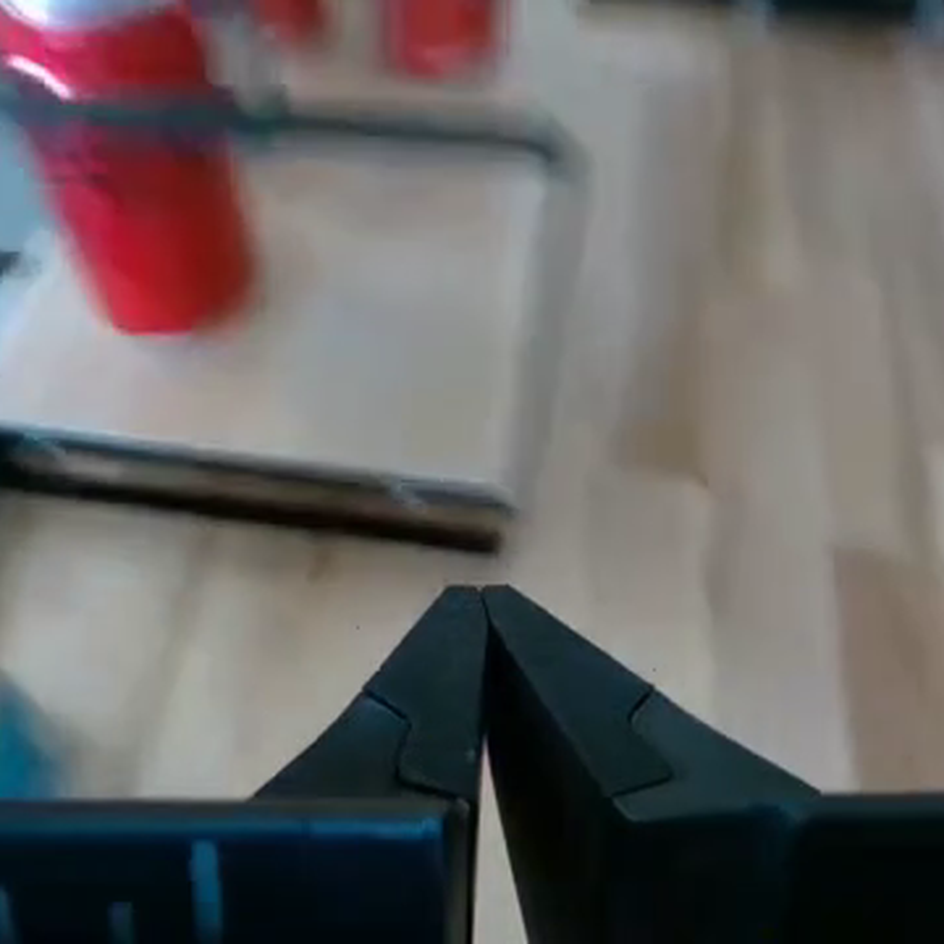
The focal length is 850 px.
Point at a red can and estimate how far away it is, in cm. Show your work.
Position in the image: (428, 51)
Edges: (384, 39), (499, 39)
Size in pixels = 499 - 384 = 115 px
Real size: about 5.6 cm
Depth = focal length * real size / size in pixels = 850 * 5.6 / 115 = 41.4 cm
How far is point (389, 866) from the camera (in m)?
0.035
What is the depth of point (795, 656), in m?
0.287
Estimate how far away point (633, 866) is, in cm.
5.5
